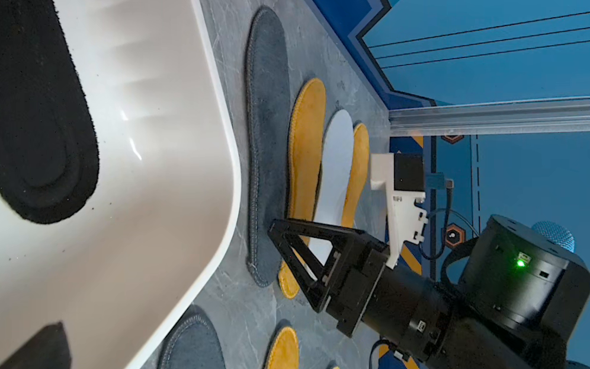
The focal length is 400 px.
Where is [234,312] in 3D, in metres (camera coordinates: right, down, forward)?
(-0.055, 0.102, 0.365)

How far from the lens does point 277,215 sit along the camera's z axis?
423 mm

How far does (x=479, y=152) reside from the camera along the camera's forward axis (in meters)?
0.809

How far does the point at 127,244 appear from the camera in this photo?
23.9 cm

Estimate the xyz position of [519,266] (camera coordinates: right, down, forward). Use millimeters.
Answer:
(158, 51, 309)

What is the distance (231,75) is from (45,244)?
0.199 meters

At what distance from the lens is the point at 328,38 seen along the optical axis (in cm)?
53.9

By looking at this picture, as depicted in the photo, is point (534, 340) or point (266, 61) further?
point (266, 61)

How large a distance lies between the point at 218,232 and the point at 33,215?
0.096 m

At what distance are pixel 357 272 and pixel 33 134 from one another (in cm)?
24.6

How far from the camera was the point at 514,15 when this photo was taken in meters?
0.528

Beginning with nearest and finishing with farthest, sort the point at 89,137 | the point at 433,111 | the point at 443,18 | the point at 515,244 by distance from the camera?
the point at 89,137, the point at 515,244, the point at 443,18, the point at 433,111

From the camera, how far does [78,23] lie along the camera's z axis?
8.42 inches

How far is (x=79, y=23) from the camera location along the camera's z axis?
8.42 inches

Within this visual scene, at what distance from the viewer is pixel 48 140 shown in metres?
0.198

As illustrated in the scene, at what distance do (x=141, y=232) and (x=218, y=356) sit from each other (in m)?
0.143

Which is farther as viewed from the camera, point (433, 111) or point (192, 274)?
point (433, 111)

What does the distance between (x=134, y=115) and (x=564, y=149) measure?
2.521ft

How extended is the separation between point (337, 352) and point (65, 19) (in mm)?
502

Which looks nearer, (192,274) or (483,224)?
(192,274)

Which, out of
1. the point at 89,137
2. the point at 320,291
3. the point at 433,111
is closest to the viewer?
the point at 89,137

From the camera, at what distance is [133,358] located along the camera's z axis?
18.2 cm

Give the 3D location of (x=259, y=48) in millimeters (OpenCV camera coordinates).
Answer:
(-37, -130, 388)
